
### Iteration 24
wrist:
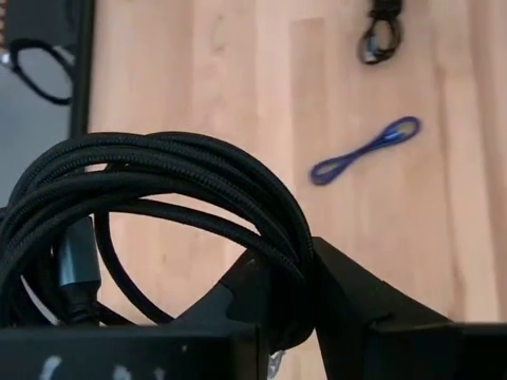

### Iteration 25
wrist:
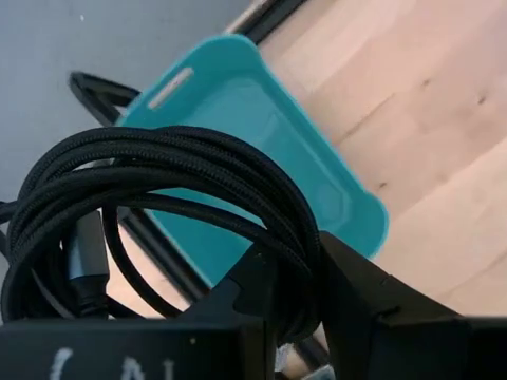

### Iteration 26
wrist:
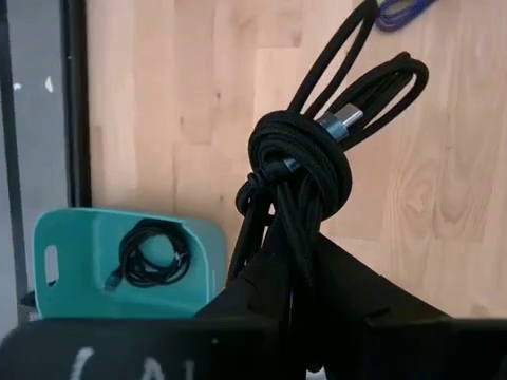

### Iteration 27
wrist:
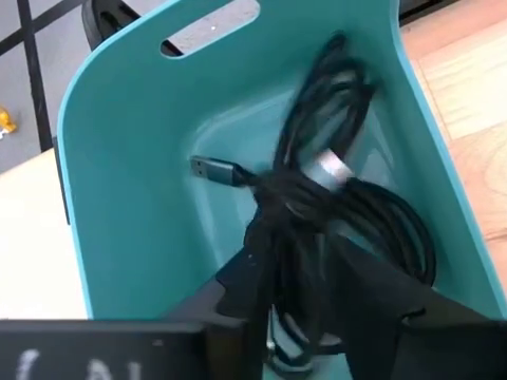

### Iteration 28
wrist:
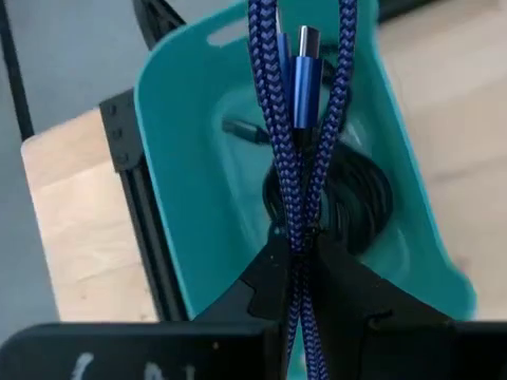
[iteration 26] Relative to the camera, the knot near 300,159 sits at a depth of 10 centimetres.
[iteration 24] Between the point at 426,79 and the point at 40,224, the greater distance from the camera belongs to the point at 426,79.
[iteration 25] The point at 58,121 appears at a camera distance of 118 centimetres.
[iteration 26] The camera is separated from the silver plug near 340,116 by 12 centimetres.
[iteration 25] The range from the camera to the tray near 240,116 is 32 centimetres.
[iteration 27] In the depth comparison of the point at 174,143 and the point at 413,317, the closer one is the point at 413,317.
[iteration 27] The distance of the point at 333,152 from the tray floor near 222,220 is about 7 centimetres.
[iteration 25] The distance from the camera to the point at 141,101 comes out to 26 centimetres.
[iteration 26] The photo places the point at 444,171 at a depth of 31 centimetres.
